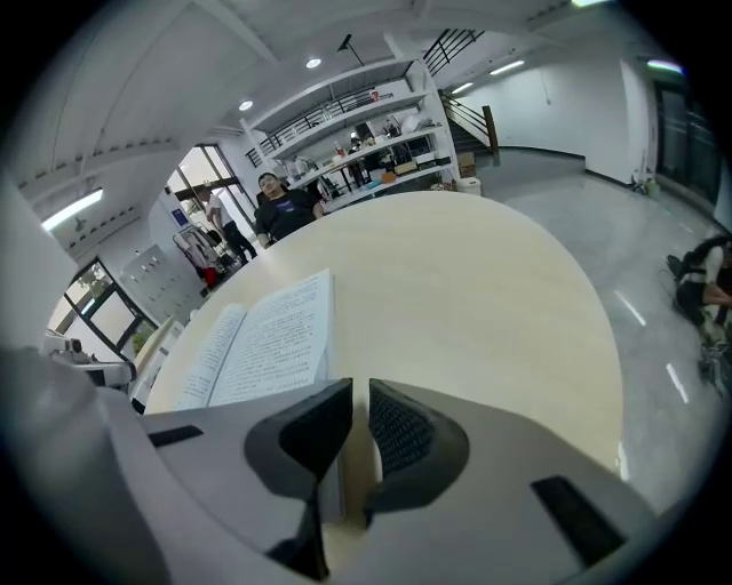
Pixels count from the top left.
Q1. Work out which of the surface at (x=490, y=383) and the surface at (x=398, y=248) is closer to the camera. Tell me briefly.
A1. I'd say the surface at (x=490, y=383).

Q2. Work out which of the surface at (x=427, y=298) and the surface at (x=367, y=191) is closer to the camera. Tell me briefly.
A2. I'd say the surface at (x=427, y=298).

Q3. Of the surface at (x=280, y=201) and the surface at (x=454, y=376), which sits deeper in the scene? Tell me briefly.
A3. That would be the surface at (x=280, y=201).

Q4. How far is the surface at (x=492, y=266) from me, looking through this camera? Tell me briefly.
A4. Around 141 millimeters.

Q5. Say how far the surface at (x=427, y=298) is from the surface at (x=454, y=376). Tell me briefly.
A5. Roughly 72 millimeters.

